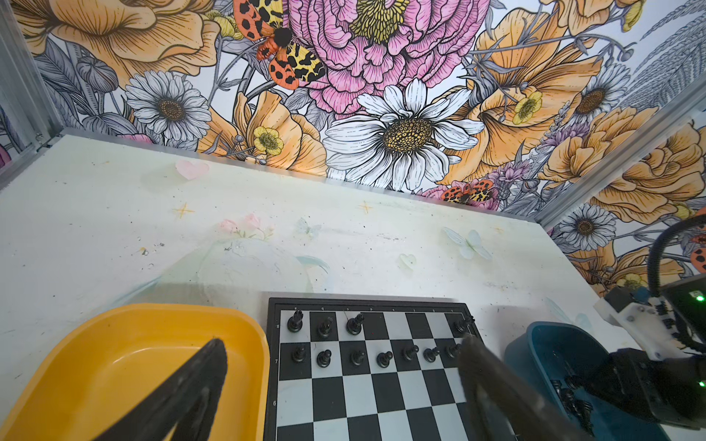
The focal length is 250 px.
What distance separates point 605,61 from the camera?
47.6 cm

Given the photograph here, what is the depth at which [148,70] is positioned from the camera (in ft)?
1.305

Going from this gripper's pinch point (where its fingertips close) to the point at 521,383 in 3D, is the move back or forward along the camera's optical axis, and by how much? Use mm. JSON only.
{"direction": "back", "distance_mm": 22}

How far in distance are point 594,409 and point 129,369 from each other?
622mm

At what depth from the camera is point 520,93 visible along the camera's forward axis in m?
0.498

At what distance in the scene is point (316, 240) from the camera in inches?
16.92

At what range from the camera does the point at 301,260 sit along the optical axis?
394 millimetres

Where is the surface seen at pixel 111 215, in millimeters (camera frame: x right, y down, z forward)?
(-321, 4, 341)

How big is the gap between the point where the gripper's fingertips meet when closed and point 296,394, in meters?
0.213

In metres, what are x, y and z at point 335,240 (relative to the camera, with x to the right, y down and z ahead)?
(-0.017, 0.046, 0.444)

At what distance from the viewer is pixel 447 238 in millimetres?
553

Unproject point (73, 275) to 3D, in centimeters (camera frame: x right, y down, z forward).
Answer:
(-30.9, 6.7, 28.2)

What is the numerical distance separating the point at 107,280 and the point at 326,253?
277 millimetres

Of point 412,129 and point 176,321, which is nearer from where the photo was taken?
point 176,321

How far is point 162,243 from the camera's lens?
34.0cm

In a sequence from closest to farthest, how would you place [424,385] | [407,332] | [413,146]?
1. [424,385]
2. [407,332]
3. [413,146]

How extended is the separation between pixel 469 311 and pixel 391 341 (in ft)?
0.628

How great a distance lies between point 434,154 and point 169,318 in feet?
1.810

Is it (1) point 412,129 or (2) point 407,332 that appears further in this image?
(1) point 412,129

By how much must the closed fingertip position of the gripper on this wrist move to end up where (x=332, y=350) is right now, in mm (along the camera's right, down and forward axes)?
(-14, 104, 205)

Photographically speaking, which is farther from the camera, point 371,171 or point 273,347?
point 371,171

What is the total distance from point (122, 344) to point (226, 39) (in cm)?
39.7

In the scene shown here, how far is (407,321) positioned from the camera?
0.358 meters

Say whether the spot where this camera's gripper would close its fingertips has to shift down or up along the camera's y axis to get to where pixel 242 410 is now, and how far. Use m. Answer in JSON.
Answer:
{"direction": "down", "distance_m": 0.132}

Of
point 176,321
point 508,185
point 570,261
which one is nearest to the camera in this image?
point 176,321

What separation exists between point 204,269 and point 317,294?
15.6 cm

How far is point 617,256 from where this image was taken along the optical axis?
631 mm
